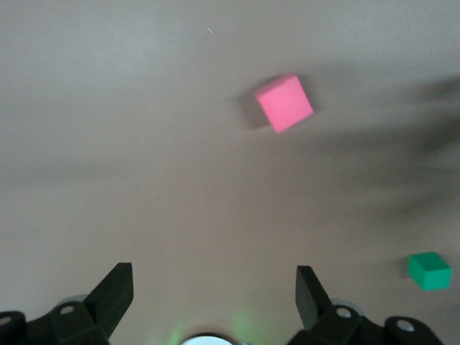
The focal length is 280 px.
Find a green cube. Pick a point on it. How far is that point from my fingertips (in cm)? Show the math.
Where the fingertips would meet: pixel (214, 280), depth ≈ 16.4 cm
Green cube: pixel (432, 273), depth ≈ 52.7 cm
Forward = object depth − fingertip depth = 52.7 − 16.4 = 36.3 cm
Right of the fingertips ≈ 39.2 cm
Down from the fingertips ≈ 12.5 cm
Total distance = √(forward² + right² + down²) = √(36.3² + 39.2² + 12.5²) = 54.9 cm
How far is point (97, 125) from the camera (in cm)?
45.3
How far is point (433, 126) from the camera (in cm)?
46.6
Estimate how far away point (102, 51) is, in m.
0.41
